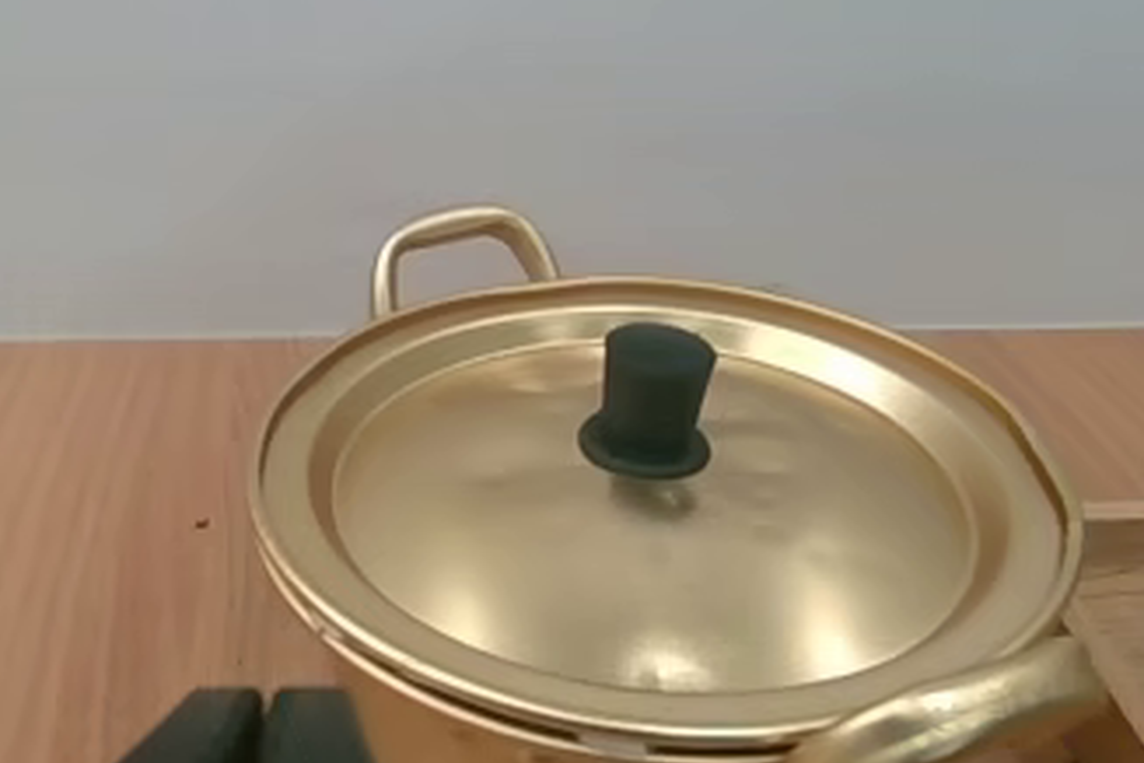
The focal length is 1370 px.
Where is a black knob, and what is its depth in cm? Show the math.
Position in the image: (645, 397)
Opposite edges: (641, 477), (652, 323)
Span in the image = √((652 − 641)² + (477 − 323)²) = 154 px
True span ≈ 3.2 cm
Distance = focal length × true span / span in the image = 1370 × 3.2 / 154 = 28.5 cm
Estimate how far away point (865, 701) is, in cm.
21.8
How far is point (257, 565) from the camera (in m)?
0.383
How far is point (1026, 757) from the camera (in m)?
0.318
